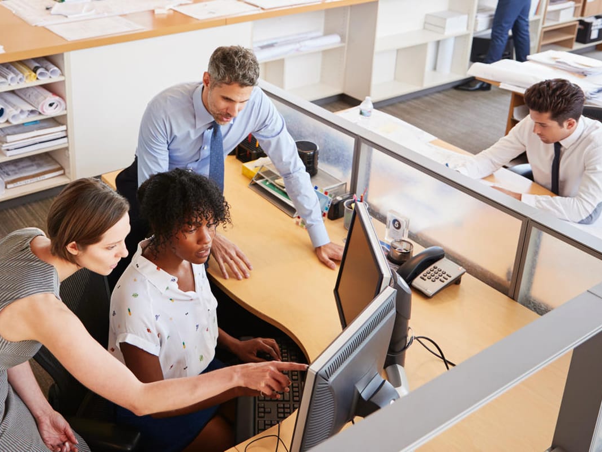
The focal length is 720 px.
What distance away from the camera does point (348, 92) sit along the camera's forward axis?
5520 mm

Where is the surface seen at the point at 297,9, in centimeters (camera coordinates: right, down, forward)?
(-2, -137, 460)

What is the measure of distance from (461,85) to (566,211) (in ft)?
10.9

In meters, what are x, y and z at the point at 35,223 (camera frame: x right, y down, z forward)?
(-1.41, -0.01, 3.82)

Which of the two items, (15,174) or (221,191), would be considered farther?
(15,174)

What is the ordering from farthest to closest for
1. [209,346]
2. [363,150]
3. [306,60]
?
[306,60] > [363,150] > [209,346]

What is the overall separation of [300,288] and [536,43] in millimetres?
4868

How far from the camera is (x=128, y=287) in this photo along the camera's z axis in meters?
1.89

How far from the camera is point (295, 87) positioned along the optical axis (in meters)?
5.44

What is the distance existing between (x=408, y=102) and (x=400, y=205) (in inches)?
129

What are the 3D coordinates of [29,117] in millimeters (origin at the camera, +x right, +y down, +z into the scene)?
(-1392, -558, 3710)

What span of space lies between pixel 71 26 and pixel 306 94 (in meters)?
1.92

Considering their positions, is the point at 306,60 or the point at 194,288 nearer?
the point at 194,288

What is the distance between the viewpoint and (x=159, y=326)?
192 centimetres

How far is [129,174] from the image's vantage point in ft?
8.74

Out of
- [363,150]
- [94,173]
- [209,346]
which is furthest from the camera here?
[94,173]

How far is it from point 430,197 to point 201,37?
2.32 metres

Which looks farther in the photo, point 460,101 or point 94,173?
point 460,101

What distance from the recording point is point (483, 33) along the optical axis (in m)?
6.04

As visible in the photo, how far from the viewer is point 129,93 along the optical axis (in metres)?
4.06

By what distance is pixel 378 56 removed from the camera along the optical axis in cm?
561

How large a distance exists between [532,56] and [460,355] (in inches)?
116

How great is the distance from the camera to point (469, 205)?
89.2 inches
